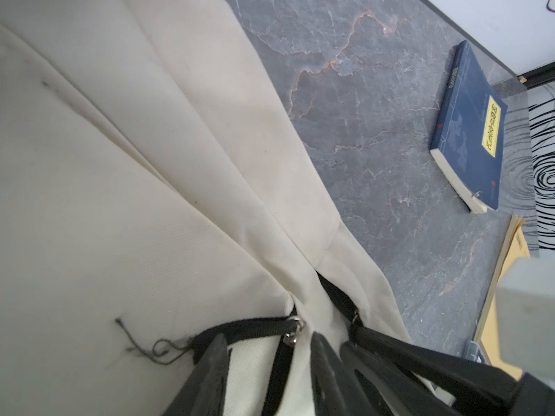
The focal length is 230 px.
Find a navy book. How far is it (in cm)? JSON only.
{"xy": [468, 140], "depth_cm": 30.3}
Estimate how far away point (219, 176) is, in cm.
10.6
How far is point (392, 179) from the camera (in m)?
0.230
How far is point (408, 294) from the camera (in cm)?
23.6
